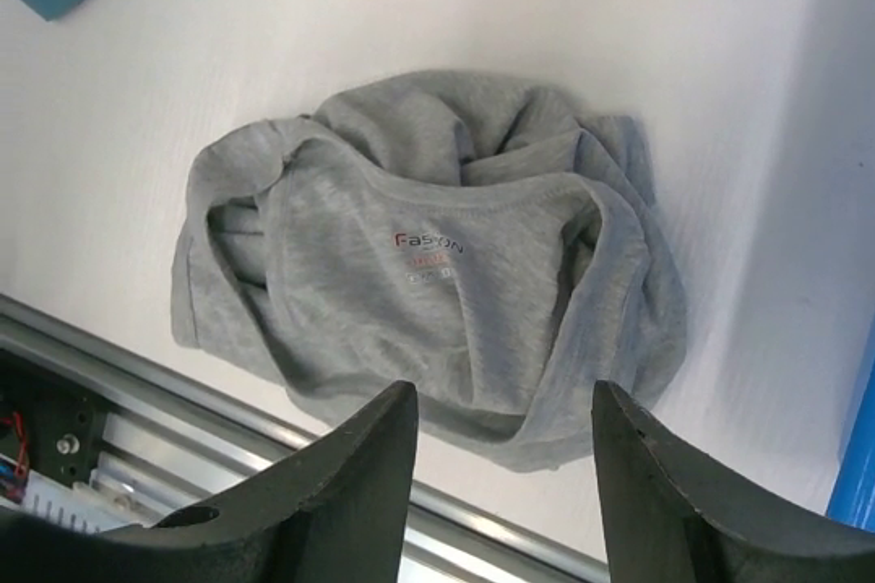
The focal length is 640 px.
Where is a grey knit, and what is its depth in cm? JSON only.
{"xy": [445, 231], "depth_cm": 28.1}
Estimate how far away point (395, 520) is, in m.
0.118
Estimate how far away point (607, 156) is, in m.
0.293
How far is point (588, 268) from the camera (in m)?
0.269
